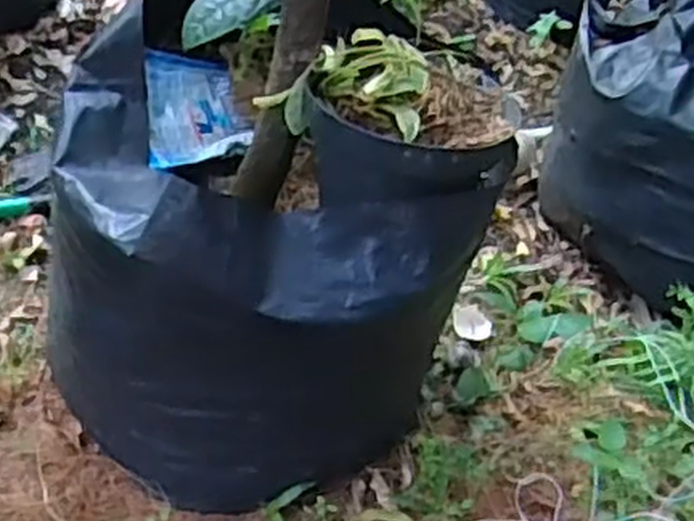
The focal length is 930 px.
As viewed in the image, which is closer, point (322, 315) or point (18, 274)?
point (322, 315)

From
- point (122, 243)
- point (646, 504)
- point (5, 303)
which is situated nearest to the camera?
point (122, 243)

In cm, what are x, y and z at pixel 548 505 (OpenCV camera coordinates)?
(18.1, 22.0, 82.3)

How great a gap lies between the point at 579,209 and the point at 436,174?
1.480ft

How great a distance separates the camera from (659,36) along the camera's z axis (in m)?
1.003

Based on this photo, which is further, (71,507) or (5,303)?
(5,303)

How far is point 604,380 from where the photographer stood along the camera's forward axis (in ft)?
3.074

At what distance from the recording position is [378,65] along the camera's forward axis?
2.301ft

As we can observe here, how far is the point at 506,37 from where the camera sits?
1.410 m

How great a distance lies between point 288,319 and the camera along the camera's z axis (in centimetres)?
61.8

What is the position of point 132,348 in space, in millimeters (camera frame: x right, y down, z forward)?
(-155, 63, 662)

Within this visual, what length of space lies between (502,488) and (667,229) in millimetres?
314

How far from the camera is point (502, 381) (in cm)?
93.0

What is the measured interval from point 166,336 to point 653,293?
0.546m

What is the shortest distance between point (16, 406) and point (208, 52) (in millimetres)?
355

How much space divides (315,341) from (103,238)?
0.523 ft

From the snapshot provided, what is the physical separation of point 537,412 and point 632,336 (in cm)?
12.8

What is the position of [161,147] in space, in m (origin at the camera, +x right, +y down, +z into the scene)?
(-0.148, -0.089, 0.745)

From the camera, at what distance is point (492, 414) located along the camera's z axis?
897 millimetres

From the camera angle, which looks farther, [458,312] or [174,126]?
[458,312]

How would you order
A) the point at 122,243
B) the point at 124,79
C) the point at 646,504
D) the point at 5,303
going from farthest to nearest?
the point at 5,303
the point at 646,504
the point at 124,79
the point at 122,243

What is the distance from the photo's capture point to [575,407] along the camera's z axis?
0.911m

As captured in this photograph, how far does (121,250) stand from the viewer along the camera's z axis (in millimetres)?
607
